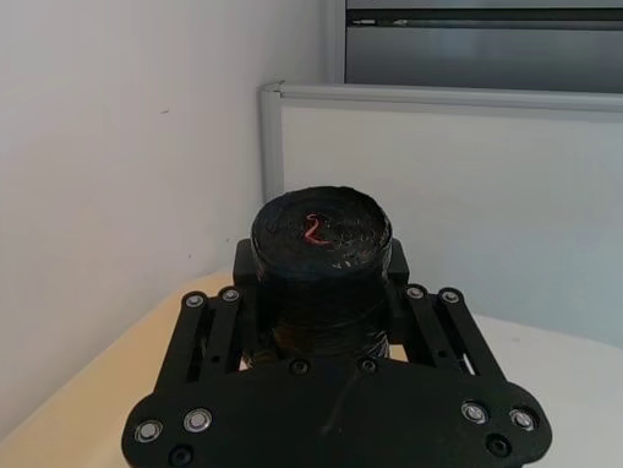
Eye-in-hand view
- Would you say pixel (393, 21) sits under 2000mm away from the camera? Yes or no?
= yes
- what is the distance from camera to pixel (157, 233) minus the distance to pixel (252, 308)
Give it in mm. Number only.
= 371
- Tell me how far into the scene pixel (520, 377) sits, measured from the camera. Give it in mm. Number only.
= 490
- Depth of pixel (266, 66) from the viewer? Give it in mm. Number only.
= 668
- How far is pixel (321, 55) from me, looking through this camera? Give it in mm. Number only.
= 860
